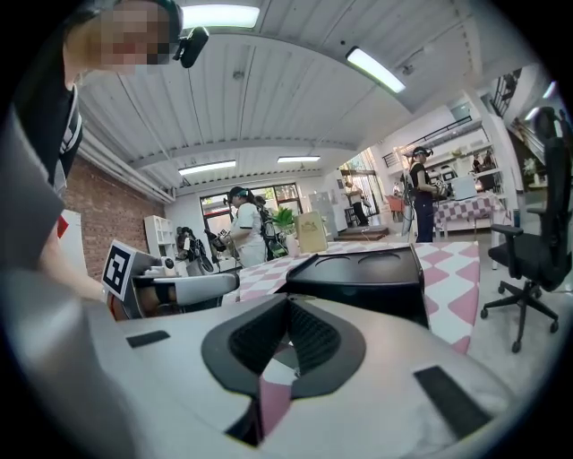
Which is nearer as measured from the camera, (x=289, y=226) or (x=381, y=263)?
(x=381, y=263)

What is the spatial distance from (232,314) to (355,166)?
5641mm

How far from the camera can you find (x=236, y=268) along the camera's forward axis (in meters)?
3.917

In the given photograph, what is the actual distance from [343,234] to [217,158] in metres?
4.506

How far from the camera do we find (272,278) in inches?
19.53

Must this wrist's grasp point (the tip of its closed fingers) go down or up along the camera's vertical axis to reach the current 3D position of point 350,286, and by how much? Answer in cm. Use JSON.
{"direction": "down", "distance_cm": 4.2}

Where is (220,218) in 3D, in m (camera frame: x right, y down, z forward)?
(-2.190, -0.246, 4.256)

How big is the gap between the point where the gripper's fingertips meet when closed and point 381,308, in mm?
177

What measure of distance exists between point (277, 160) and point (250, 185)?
1634 millimetres

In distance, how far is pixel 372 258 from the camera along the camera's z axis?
25.3cm

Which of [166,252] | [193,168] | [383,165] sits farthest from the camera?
[383,165]

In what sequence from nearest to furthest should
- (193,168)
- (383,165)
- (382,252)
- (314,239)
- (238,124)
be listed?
(382,252) < (314,239) < (238,124) < (193,168) < (383,165)

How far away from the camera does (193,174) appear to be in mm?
3123

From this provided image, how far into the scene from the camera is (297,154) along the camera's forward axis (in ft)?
11.845

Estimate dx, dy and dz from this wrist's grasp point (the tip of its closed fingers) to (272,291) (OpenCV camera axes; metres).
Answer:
(-0.034, 0.147, 0.276)

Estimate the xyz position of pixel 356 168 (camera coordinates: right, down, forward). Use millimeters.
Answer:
(2650, -2159, 4508)

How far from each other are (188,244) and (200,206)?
1624mm

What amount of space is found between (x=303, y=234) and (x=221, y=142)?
106.52 inches

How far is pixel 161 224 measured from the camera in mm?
2600

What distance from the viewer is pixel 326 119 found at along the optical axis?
7.628 ft

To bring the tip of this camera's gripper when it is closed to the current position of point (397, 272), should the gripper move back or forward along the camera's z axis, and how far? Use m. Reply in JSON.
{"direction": "forward", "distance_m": 0.060}

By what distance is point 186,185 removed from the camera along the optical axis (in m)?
3.512

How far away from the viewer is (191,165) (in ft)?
8.812

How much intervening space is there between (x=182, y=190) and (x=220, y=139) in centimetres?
245.0

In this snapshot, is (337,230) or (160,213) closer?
(160,213)

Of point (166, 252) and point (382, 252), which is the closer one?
point (382, 252)

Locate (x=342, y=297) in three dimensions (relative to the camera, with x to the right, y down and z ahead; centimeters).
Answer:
(9.4, 12.0, 20.1)
